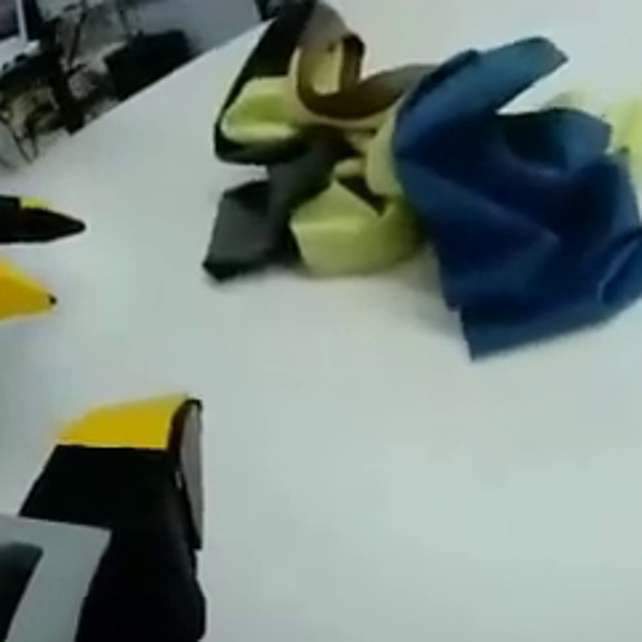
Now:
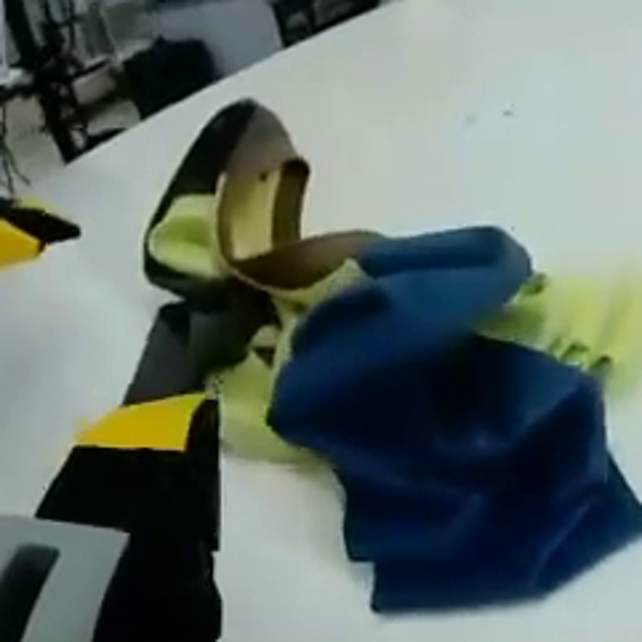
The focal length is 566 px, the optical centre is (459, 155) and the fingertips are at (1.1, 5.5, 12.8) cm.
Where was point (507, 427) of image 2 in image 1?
[566, 164]
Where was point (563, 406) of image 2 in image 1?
[604, 161]
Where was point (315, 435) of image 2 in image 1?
[421, 169]
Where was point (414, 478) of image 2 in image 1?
[497, 210]
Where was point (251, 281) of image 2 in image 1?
[329, 120]
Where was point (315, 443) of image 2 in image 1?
[419, 180]
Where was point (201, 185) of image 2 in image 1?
[272, 67]
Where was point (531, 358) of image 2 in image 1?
[579, 115]
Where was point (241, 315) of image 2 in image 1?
[321, 152]
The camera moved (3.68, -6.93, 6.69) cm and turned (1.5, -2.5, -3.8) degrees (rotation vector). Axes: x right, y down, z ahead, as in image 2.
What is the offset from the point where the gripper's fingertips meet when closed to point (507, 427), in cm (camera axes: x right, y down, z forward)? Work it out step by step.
Same point in image 1: (566, 164)
Lens distortion: too large to triangulate
Estimated depth ≈ 15.8 cm
Right of the camera ≈ 1.5 cm
Down from the camera ≈ 8.3 cm
Offset = (right, down, depth) − fingertips = (1.5, 8.3, 15.8) − (1.1, 5.5, 12.8) = (0.4, 2.8, 3.0) cm
Would the fingertips close on that exact spot? no
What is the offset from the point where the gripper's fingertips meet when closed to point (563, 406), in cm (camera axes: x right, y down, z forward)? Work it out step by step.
Same point in image 1: (604, 161)
Lens distortion: too large to triangulate
Estimated depth ≈ 17.1 cm
Right of the camera ≈ 3.4 cm
Down from the camera ≈ 8.3 cm
Offset = (right, down, depth) − fingertips = (3.4, 8.3, 17.1) − (1.1, 5.5, 12.8) = (2.3, 2.8, 4.3) cm
Would the fingertips close on that exact spot? no
